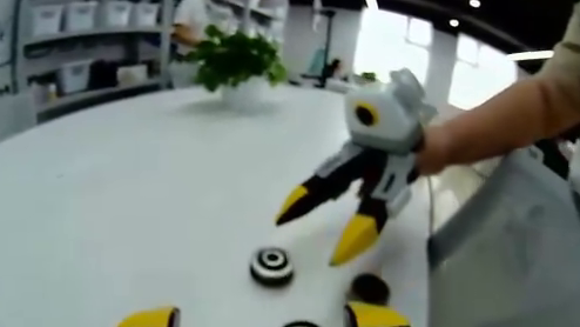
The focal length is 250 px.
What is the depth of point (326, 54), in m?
1.806
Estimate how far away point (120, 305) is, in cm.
18.6
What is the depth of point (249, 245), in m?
0.275
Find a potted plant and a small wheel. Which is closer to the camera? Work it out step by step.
Potted plant: pixel (240, 62), depth ≈ 72.3 cm
Small wheel: pixel (270, 267), depth ≈ 22.3 cm
Comparison: 22.3 < 72.3
Closer: small wheel
